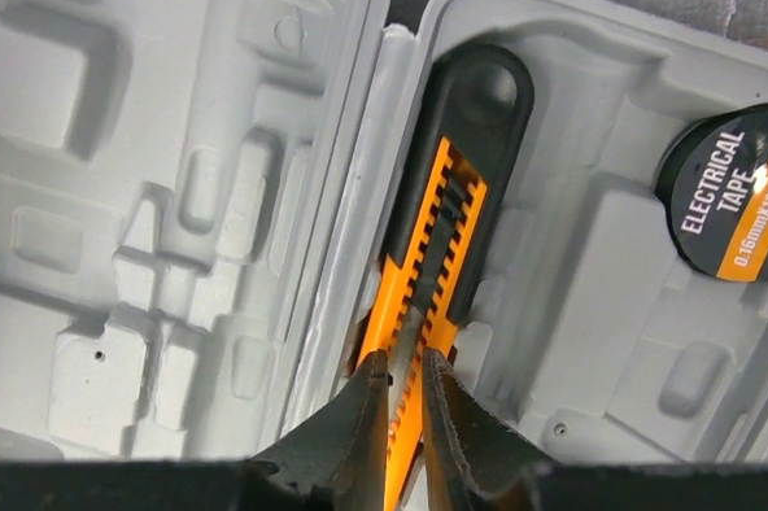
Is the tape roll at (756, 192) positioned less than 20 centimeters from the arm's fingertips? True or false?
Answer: true
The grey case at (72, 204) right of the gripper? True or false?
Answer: false
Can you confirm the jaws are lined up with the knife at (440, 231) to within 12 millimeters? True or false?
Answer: false
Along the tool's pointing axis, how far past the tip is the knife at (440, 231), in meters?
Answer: 0.023 meters
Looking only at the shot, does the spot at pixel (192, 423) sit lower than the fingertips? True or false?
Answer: true
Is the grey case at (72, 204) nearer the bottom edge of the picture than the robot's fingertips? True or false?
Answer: false
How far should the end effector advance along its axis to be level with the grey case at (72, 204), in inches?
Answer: 1.7 inches
